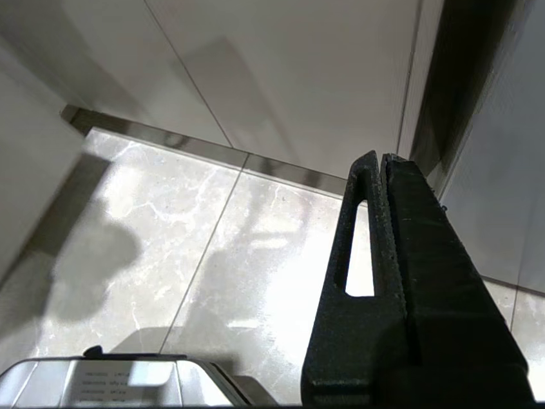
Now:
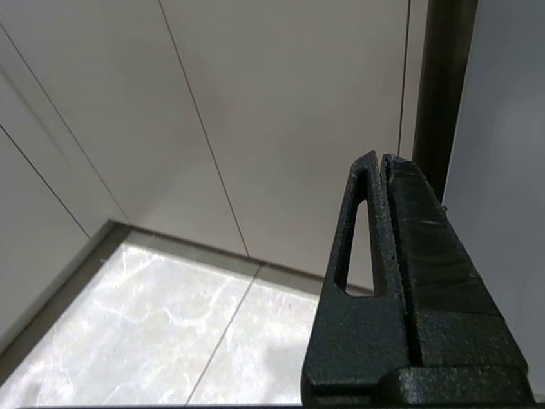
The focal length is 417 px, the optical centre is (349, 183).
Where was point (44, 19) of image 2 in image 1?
out of view
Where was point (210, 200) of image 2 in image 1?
[176, 88]
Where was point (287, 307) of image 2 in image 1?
[281, 199]
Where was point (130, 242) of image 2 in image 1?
[100, 127]
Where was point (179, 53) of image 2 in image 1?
out of view
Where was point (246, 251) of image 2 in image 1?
[230, 144]
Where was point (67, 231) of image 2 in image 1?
[16, 124]
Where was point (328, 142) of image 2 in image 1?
[316, 23]
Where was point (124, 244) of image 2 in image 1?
[94, 130]
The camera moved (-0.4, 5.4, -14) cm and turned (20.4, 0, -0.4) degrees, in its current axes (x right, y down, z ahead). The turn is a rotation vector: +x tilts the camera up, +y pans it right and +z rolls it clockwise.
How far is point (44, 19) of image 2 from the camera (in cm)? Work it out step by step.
In image 1: out of view, so can't triangulate
Depth: about 59.7 cm
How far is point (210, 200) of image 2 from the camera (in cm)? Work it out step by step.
In image 1: (176, 88)
Lens distortion: small
Without the rotation = (176, 88) rotated by (-20.4, 0, 0.4) degrees = (179, 237)
Shift in y = 237 - 200 = 37 px
Pixels from centre = 237 - 183 = 54 px
Depth = (focal length * move down - pixels from centre * move ahead) / shift = (417 * 5.4 - 54 * (-14)) / 37 = (2251.8 - (-756)) / 37 = 3007.8 / 37 = 81.3 cm
